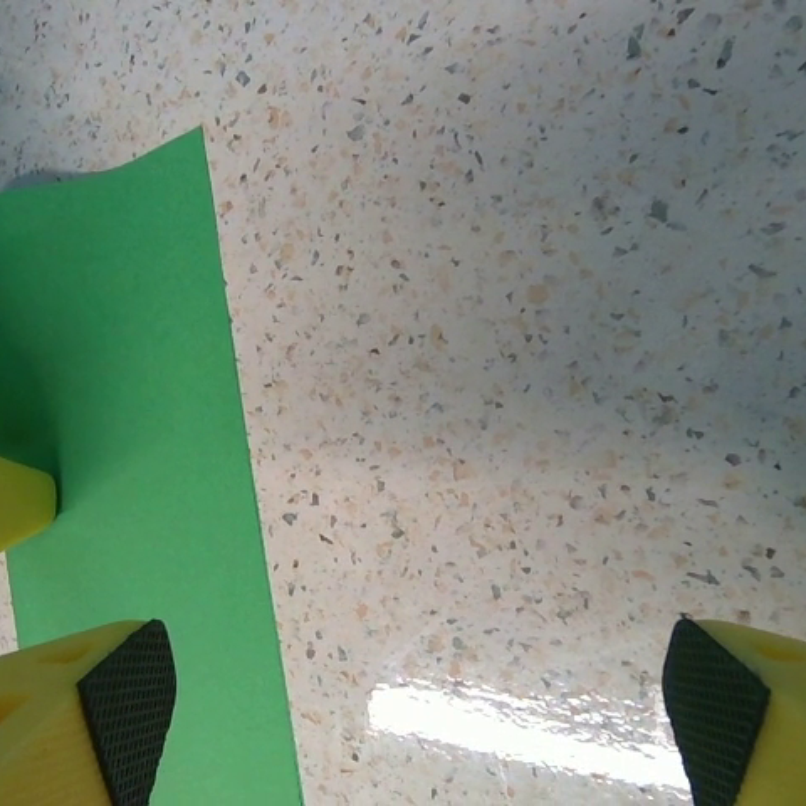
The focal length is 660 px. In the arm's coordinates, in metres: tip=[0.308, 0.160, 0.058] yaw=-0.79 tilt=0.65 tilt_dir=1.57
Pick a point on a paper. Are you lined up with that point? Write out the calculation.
Paper: at (123, 437)
Going straight down, the gripper lands at: (534, 570)
Offset right in the picture ~ -0.127 m
Offset up in the picture ~ 0.026 m
Picture right, in the arm's axes = (cos(yaw), sin(yaw)) = (cos(-0.79), sin(-0.79)) = (0.704, -0.710)
Picture up, in the arm's axes = (-sin(yaw), cos(yaw)) = (0.710, 0.704)
Move = offset right * picture right + offset up * picture up = -0.127 * (0.704, -0.710) + 0.026 * (0.710, 0.704) = (-0.071, 0.108) m
Target = tip + move = (0.308, 0.160) + (-0.071, 0.108) = (0.237, 0.268) m
Distance to move = sqrt((-0.071)**2 + 0.108**2) = 0.129 m
Lined up (within 0.02 m)? 0.129 >= 0.02, so no
